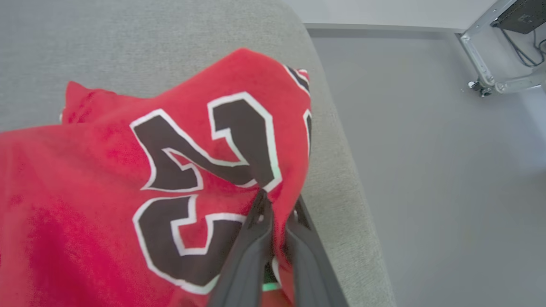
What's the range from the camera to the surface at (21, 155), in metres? 0.156 m
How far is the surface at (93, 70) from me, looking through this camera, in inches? 8.5 in
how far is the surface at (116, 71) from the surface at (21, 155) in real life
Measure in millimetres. 104 mm
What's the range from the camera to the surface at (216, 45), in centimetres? 25.8 cm
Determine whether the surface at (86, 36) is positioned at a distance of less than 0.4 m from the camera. yes
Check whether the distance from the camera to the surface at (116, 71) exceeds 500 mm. no
